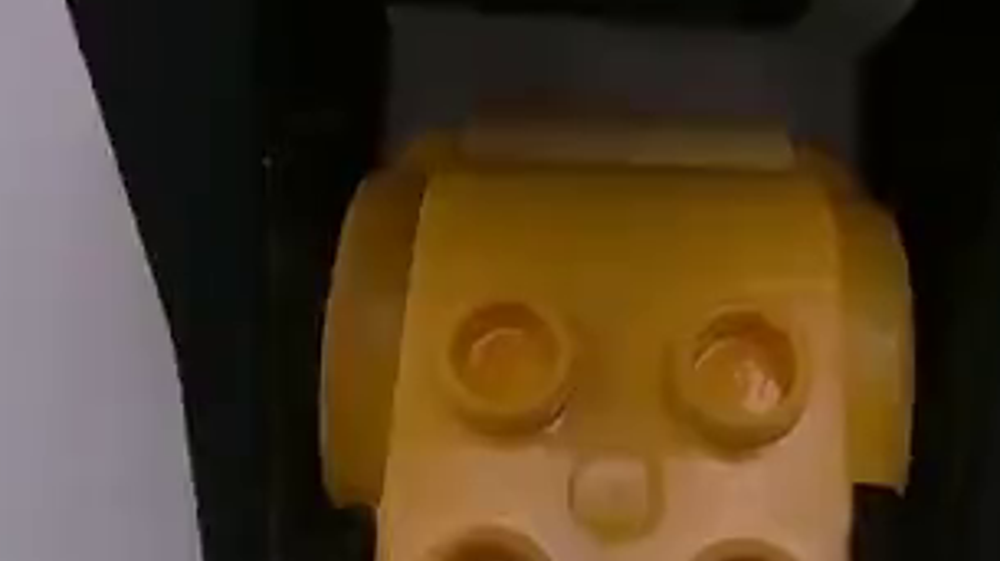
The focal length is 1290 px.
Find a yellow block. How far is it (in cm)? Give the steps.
Pixel: (618, 359)
Edge pixels: (368, 501), (847, 501)
Apparent size = 847 - 368 = 479 px
Physical size: about 3.3 cm
Distance = focal length * physical size / apparent size = 1290 * 3.3 / 479 = 8.9 cm
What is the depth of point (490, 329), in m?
0.092
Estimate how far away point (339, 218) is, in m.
0.119
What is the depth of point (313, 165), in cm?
11.0
